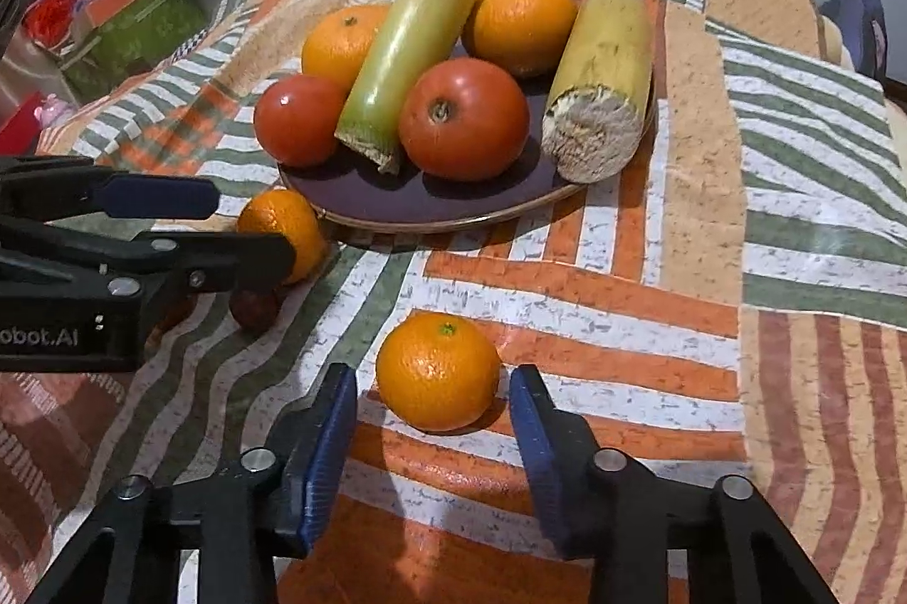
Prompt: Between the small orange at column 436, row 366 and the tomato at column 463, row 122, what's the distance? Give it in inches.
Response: About 3.3 in

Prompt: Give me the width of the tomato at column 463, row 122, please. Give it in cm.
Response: About 4.7 cm

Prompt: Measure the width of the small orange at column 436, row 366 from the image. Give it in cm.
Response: About 3.4 cm

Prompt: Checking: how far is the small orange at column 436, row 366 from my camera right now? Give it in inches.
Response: About 4.4 in

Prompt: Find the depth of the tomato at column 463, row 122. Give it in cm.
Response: About 14.7 cm

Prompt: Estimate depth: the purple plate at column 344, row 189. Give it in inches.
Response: About 7.6 in

